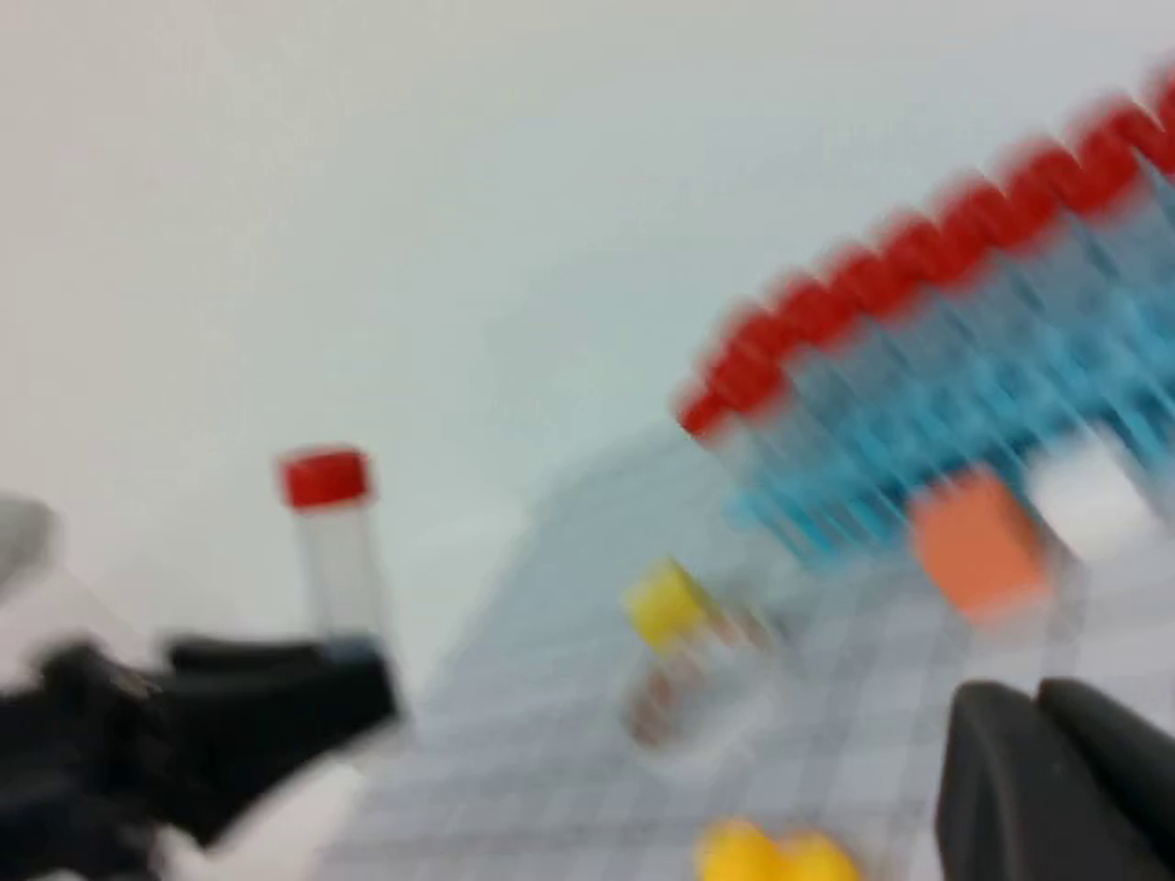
If the orange cube at (977, 542) slid steadily rightward across the picture while the yellow duck at (737, 852) stayed put, would their side-to-side gap shrink at first?
no
Packing a shelf left to right in the order shown in the photo, does the yellow duck at (737, 852) go in after or before the orange cube at (977, 542)?
before
If the items were listed from top to bottom as they appear in the image, would the orange cube at (977, 542) come after the yellow duck at (737, 852)?
no
